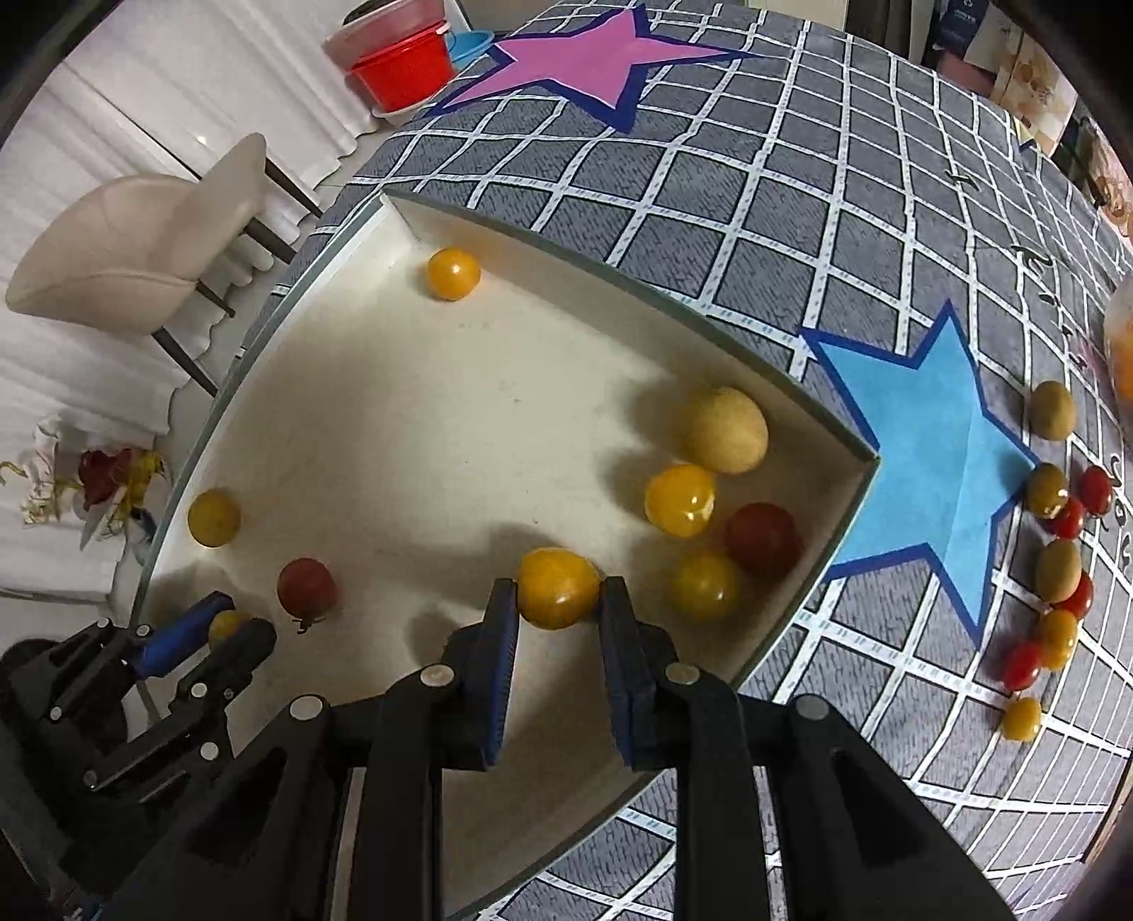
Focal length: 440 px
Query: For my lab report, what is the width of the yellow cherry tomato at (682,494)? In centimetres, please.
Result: Around 1.9 centimetres across.
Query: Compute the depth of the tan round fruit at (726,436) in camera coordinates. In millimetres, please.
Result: That's 110 millimetres.
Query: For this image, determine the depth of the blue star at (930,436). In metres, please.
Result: It's 0.114 metres away.
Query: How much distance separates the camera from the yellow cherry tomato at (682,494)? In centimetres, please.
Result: The depth is 11.4 centimetres.
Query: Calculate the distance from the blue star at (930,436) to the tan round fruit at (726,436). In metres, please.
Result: Best guess: 0.090 metres.
